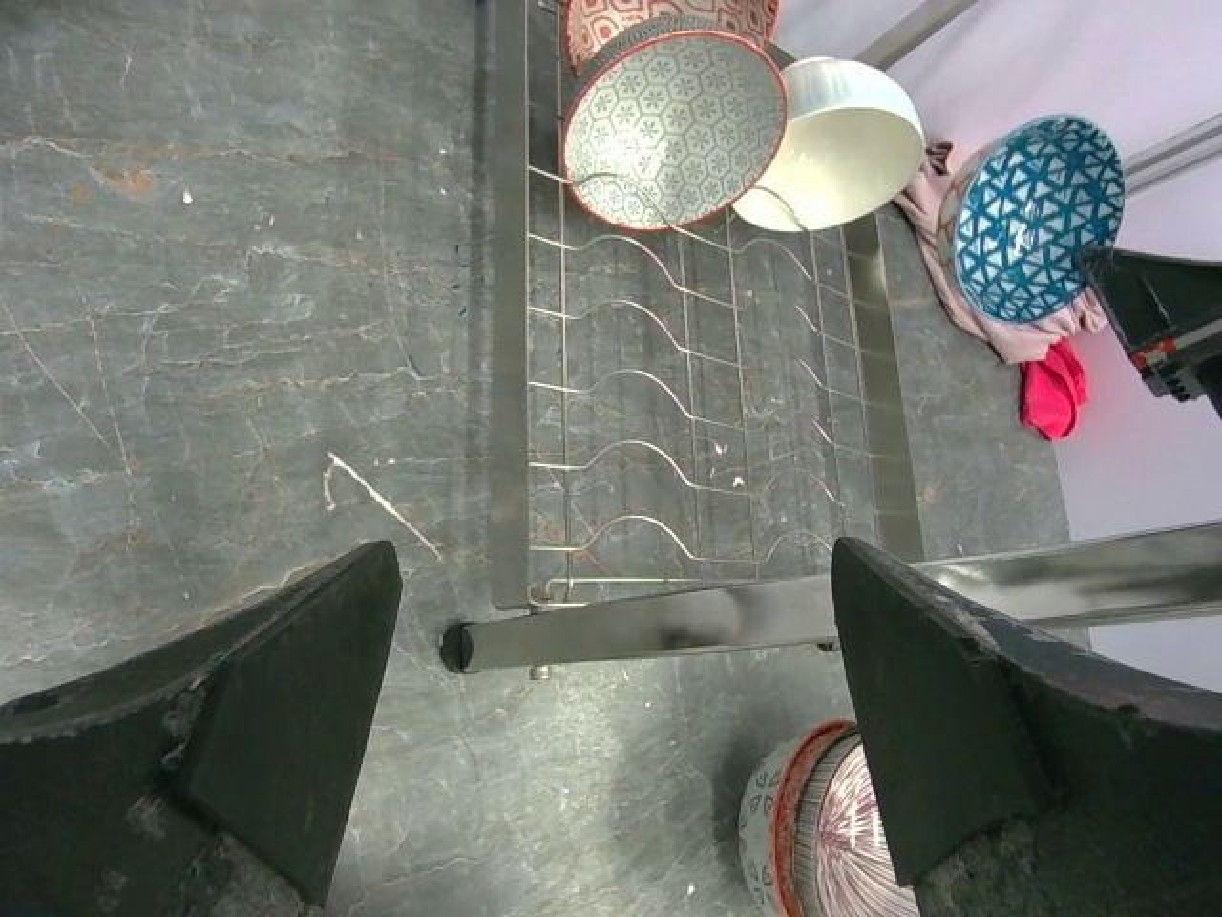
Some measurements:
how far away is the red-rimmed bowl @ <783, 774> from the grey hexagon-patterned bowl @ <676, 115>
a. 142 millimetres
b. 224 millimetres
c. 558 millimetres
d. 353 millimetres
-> d.
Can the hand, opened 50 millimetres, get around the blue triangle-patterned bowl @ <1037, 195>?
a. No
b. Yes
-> a.
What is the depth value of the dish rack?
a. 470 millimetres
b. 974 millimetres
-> a.
